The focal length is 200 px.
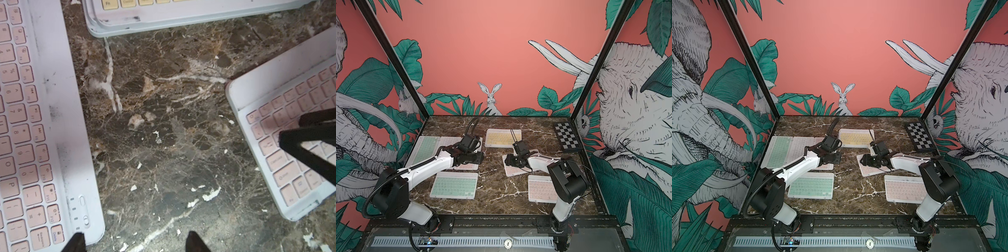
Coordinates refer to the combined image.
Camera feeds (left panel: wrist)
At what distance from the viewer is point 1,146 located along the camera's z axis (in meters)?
0.15

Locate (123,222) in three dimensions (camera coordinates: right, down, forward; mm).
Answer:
(-42, 84, 181)

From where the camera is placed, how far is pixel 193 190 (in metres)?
0.20

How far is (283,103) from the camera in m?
0.24

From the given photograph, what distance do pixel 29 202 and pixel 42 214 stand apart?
1.4 centimetres

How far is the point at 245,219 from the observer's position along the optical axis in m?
0.22

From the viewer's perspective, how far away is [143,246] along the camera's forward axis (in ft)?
0.61

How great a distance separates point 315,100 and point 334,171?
0.11 m

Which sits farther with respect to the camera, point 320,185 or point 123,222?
point 320,185

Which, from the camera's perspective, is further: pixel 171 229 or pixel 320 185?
pixel 320 185

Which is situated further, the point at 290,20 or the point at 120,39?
the point at 290,20

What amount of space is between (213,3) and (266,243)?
23.2 cm

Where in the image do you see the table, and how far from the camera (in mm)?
(162, 141), 198 mm

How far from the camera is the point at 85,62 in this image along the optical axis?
0.18 m

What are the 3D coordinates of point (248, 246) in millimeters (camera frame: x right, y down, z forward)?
(79, 114, 218)

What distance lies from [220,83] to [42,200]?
0.20 metres

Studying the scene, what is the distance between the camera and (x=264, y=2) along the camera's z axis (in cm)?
22.7

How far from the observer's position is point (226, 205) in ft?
0.70
